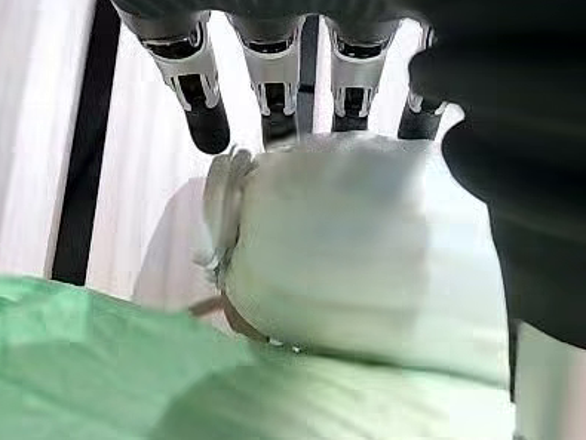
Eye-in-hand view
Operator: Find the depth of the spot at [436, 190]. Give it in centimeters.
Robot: Roughly 11.1 cm.
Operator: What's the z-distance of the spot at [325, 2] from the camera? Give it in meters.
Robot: That's 0.080 m.
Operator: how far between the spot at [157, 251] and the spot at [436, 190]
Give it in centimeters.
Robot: I get 11.5 cm.
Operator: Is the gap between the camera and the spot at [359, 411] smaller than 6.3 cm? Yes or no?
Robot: No.
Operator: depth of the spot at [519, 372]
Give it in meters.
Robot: Approximately 0.068 m.
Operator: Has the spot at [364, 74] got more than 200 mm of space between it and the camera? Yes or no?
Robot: No.
